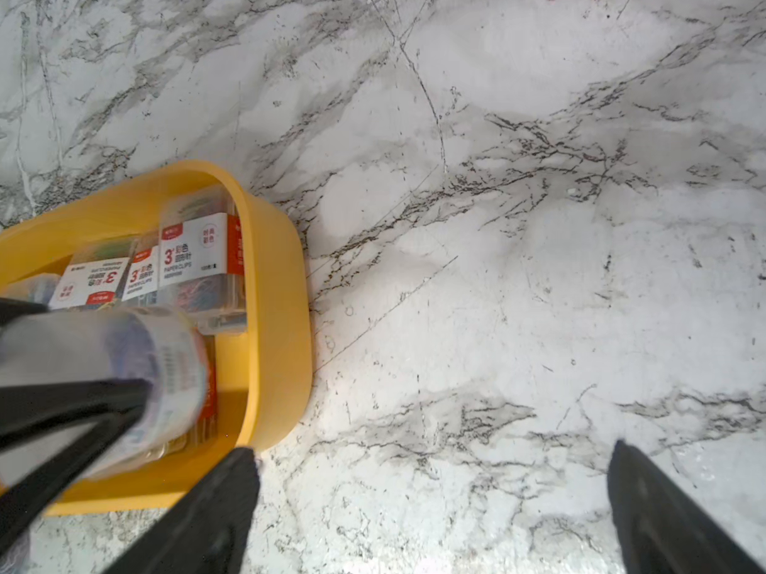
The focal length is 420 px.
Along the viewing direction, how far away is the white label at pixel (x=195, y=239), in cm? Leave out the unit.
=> 24.1
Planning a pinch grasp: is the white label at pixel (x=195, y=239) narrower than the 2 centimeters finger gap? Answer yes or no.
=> No
